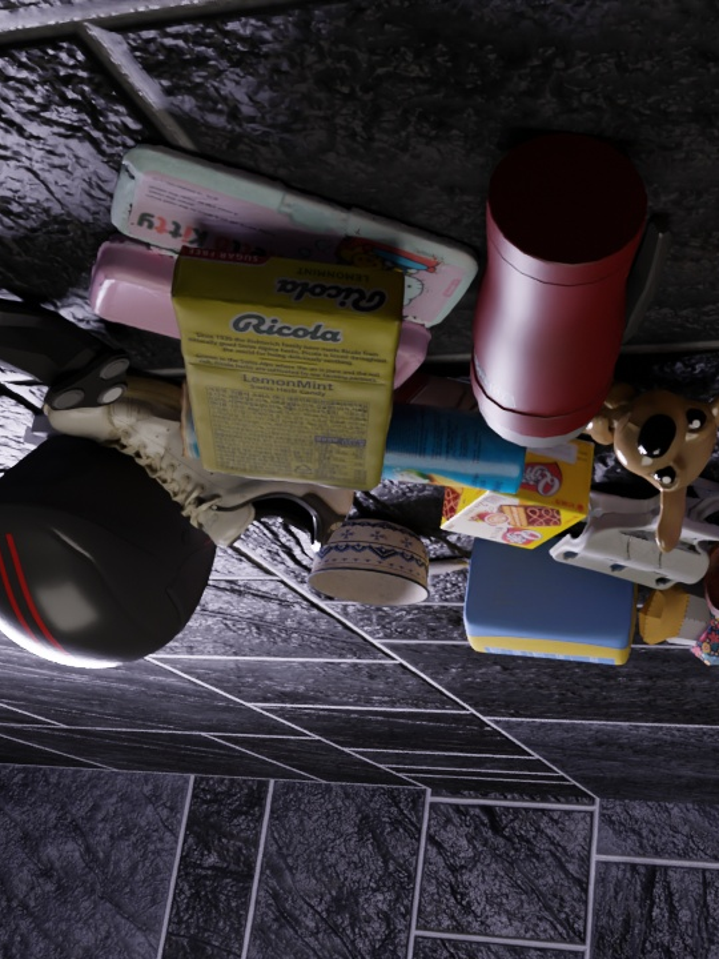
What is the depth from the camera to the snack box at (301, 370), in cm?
71.7
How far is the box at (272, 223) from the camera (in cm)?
71.0
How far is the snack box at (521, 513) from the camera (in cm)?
94.5
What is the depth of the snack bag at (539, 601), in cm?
119.4
